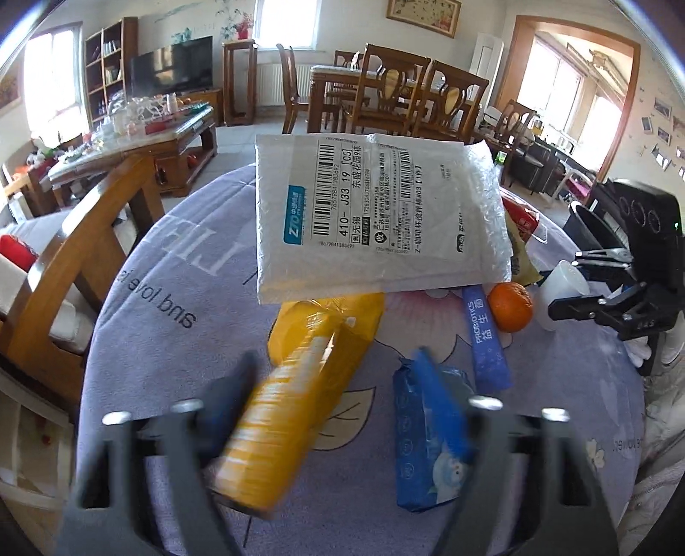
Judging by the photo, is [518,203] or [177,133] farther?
[177,133]

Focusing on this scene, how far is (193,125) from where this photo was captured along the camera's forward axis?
1359mm

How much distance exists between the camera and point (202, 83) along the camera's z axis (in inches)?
85.07

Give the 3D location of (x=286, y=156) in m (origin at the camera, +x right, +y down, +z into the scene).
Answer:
(-0.025, -0.065, 0.120)

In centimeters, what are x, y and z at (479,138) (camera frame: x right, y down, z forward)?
(143.1, -149.0, 205.4)

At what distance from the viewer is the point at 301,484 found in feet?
0.30

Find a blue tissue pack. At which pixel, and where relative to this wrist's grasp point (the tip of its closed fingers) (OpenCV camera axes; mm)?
(428,432), offset (36, 22, -43)

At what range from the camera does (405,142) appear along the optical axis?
131mm

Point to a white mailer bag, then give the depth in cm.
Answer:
(377, 214), 12.6 cm

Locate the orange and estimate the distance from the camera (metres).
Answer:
[510,306], 0.146 metres

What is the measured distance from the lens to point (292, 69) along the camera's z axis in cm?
166.5

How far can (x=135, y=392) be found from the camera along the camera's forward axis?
0.11 meters

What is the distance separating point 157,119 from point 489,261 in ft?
6.63

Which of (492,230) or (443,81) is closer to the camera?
(492,230)

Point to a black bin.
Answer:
(587, 223)

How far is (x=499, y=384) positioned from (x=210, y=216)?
257 millimetres

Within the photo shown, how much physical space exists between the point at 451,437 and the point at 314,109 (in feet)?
6.90

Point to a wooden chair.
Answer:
(86, 240)

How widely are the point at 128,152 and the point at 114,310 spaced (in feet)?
5.65

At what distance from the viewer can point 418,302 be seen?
6.47 inches

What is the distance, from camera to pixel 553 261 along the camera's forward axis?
0.802ft

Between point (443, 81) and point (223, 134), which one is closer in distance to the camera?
point (443, 81)

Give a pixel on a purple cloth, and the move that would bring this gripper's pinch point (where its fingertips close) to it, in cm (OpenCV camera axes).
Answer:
[180,274], offset (-11.5, -4.4, 4.0)
